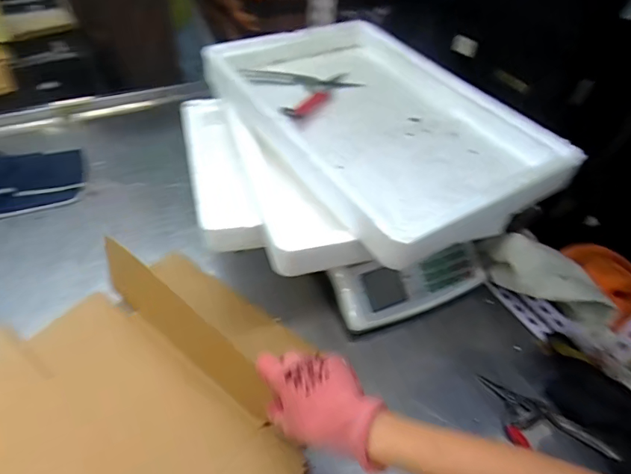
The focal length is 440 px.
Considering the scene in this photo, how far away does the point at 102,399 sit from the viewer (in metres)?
0.503

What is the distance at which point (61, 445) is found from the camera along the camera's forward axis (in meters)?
0.467

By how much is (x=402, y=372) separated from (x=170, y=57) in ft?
3.155

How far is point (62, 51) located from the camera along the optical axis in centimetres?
101.2

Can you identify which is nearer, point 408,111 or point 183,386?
point 183,386

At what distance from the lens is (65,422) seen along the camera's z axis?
48.2 cm

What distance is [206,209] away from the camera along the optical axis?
542 mm

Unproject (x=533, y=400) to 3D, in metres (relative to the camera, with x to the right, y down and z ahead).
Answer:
(0.267, 0.200, 0.543)

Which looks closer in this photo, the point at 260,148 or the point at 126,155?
the point at 260,148

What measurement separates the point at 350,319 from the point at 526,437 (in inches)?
9.68

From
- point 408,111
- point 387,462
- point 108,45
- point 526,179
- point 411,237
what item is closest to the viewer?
point 387,462

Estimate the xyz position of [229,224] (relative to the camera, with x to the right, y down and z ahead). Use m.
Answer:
(-0.102, -0.015, 0.528)

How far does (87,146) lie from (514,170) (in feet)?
2.413

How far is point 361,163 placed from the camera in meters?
0.537

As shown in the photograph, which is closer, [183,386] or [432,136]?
[183,386]

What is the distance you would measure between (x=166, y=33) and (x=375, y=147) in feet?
2.597

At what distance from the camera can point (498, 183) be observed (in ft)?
1.621

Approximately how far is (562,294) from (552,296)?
1.3 centimetres

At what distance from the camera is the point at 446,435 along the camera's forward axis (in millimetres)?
343

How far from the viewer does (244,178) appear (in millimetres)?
549

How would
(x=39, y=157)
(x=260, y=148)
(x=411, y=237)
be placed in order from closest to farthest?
(x=411, y=237) < (x=260, y=148) < (x=39, y=157)

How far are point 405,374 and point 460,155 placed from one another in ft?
0.941

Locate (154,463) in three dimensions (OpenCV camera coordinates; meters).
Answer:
(-0.169, 0.237, 0.464)
